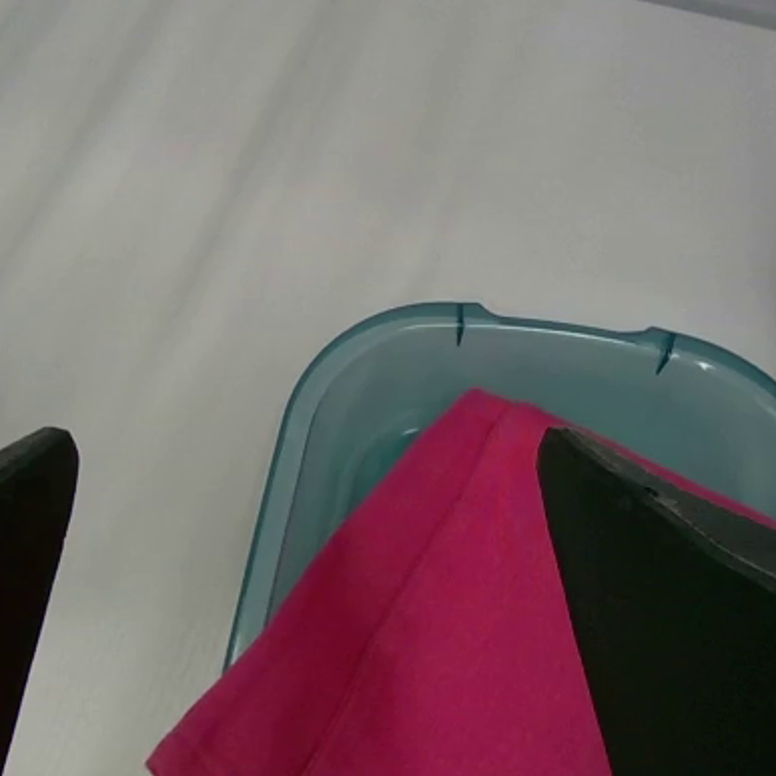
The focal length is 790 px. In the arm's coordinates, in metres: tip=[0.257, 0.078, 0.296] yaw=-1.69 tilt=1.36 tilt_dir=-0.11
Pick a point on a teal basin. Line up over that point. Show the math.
Teal basin: at (486, 331)
Spot straight below the gripper: (338, 618)
Offset right in the picture ~ 0.074 m
Offset up in the picture ~ 0.130 m
Picture right, in the arm's axes = (cos(yaw), sin(yaw)) = (cos(-1.69), sin(-1.69)) = (-0.119, -0.993)
Picture up, in the arm's axes = (-sin(yaw), cos(yaw)) = (0.993, -0.119)
Move = offset right * picture right + offset up * picture up = 0.074 * (-0.119, -0.993) + 0.130 * (0.993, -0.119) = (0.120, -0.089) m
New position = tip + move = (0.257, 0.078) + (0.120, -0.089) = (0.377, -0.011) m
Length of the move = sqrt(0.120**2 + (-0.089)**2) = 0.149 m
Lined up already (within 0.02 m)? 0.149 >= 0.02, so no
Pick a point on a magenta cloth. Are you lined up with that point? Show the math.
Magenta cloth: at (426, 652)
Spot straight below the gripper: (338, 618)
Offset right in the picture ~ 0.039 m
Offset up in the picture ~ -0.012 m
Picture right, in the arm's axes = (cos(yaw), sin(yaw)) = (cos(-1.69), sin(-1.69)) = (-0.119, -0.993)
Picture up, in the arm's axes = (-sin(yaw), cos(yaw)) = (0.993, -0.119)
Move = offset right * picture right + offset up * picture up = 0.039 * (-0.119, -0.993) + (-0.012) * (0.993, -0.119) = (-0.017, -0.037) m
New position = tip + move = (0.257, 0.078) + (-0.017, -0.037) = (0.240, 0.041) m
Length of the move = sqrt((-0.017)**2 + (-0.037)**2) = 0.041 m
Lined up (within 0.02 m)? 0.041 >= 0.02, so no
